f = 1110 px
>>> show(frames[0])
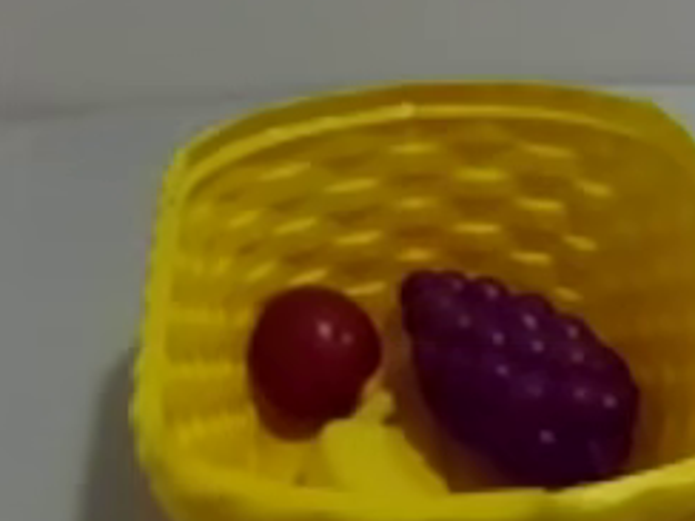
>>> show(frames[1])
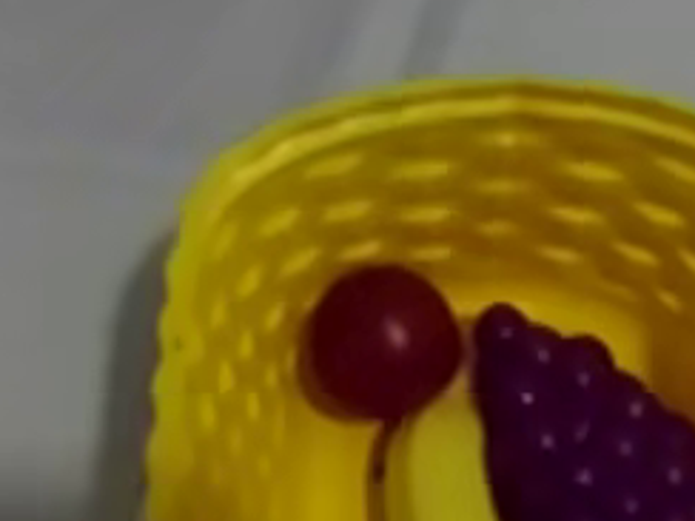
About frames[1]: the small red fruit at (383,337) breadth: 5cm
